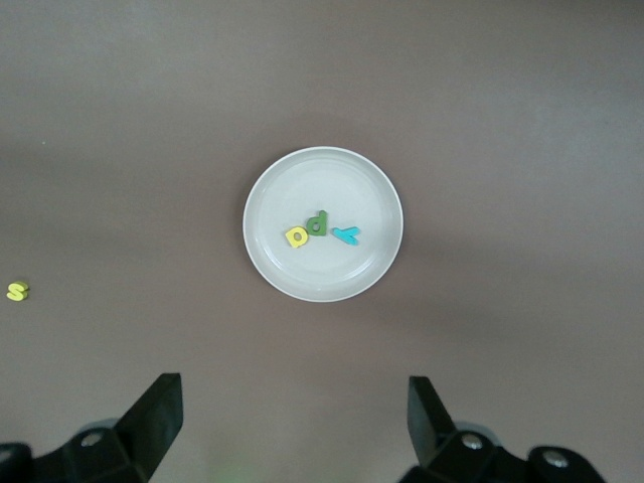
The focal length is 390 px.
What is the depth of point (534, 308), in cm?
55.4
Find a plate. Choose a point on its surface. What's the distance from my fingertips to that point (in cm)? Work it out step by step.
Where the fingertips would meet: at (298, 384), depth ≈ 16.4 cm
Plate: at (318, 186), depth ≈ 48.8 cm
Forward = object depth − fingertip depth = 48.8 − 16.4 = 32.4 cm
Right of the fingertips ≈ 0.3 cm
Down from the fingertips ≈ -13.0 cm
Straight-line distance = √(forward² + right² + down²) = √(32.4² + 0.3² + (-13.0)²) = 34.9 cm
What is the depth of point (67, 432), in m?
0.577
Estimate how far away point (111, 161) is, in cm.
47.4
